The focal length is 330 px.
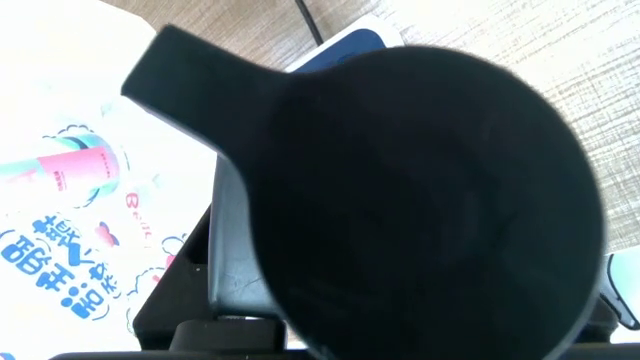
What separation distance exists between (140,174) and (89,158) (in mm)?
53

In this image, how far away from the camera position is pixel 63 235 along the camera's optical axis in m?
0.298

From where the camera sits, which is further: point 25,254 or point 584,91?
point 25,254

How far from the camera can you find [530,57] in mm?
195

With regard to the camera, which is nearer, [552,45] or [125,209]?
[552,45]

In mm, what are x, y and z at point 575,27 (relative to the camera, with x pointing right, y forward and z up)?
(146, 185, 86)

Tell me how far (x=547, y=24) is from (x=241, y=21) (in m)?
0.207

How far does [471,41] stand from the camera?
0.205 meters

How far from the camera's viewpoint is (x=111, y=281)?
317mm

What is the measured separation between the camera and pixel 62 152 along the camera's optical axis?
0.833ft

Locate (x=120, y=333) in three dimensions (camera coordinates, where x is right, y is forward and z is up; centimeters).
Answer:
(-19.0, 31.2, -14.9)

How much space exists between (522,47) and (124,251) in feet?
1.255

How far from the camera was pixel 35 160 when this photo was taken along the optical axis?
9.33 inches

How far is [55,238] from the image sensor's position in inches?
11.58

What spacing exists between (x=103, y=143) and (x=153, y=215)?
8.8cm

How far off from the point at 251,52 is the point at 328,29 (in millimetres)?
67

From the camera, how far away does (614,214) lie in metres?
0.199

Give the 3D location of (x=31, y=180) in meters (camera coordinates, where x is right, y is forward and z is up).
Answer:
(-0.206, 0.233, -0.002)

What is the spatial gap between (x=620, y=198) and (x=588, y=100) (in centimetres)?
6.3

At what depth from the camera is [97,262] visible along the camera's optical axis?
0.312 m

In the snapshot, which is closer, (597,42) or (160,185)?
(597,42)
